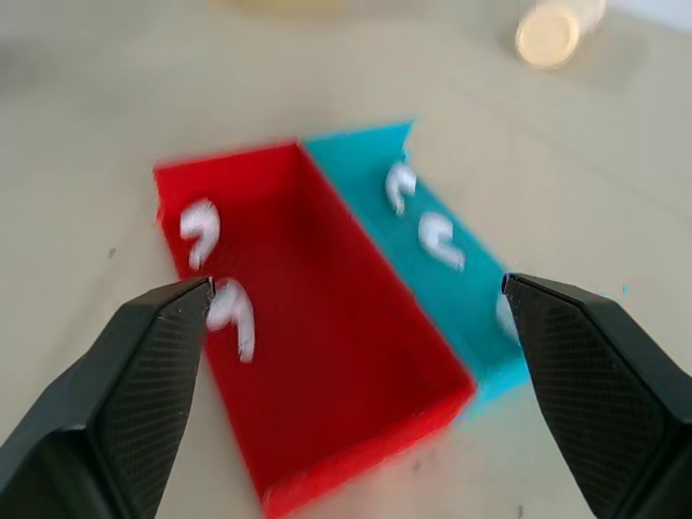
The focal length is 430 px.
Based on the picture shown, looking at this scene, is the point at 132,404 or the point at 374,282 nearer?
the point at 132,404

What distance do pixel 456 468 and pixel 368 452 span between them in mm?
37

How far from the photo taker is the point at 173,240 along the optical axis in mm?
213

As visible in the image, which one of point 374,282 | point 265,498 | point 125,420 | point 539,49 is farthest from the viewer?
point 539,49

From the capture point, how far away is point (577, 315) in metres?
0.074

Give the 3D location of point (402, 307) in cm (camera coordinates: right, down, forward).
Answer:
(2.6, 2.0, 17.7)

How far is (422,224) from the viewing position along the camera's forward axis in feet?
0.779

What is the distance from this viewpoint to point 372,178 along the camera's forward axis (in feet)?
0.869

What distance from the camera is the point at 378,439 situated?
142 mm

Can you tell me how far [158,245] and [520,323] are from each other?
0.178m

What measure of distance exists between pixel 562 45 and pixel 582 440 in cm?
45.4

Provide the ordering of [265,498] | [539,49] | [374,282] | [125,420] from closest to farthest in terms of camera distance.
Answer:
[125,420], [265,498], [374,282], [539,49]

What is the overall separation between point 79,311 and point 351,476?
0.440 feet

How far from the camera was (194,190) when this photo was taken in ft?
0.707

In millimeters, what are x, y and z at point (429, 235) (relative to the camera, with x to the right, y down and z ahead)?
(48, -13, 232)

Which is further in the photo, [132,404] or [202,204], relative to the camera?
[202,204]

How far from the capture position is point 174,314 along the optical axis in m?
0.080

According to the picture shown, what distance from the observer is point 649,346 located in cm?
6.5

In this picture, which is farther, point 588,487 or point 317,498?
point 317,498

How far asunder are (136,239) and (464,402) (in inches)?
6.74

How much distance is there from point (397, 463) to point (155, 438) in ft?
0.363

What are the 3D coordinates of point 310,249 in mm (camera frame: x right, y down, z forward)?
(-15, -5, 224)

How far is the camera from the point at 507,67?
43.5cm
